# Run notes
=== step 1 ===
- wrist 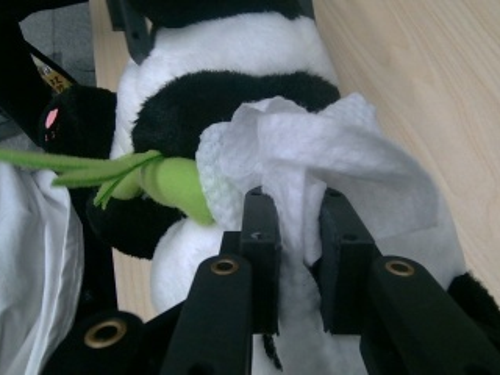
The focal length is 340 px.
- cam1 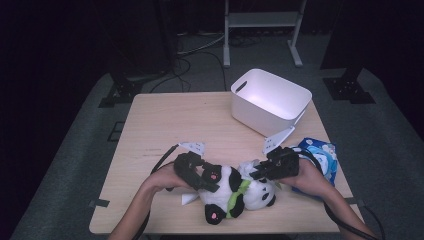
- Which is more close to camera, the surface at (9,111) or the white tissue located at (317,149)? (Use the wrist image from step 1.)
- The white tissue located at (317,149).
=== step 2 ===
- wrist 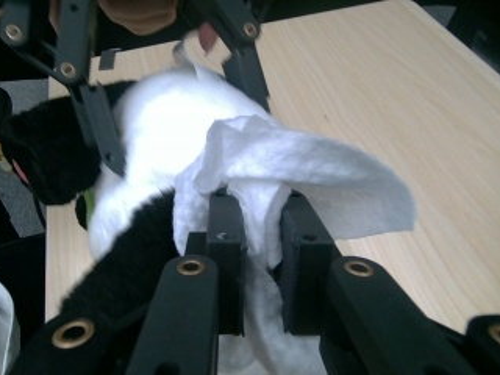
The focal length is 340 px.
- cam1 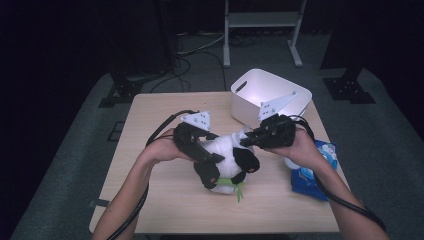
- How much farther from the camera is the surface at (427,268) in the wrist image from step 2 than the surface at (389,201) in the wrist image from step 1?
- 214 mm.
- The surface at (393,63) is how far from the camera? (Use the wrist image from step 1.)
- 260 mm.
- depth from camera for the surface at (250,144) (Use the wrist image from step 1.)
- 109 mm.
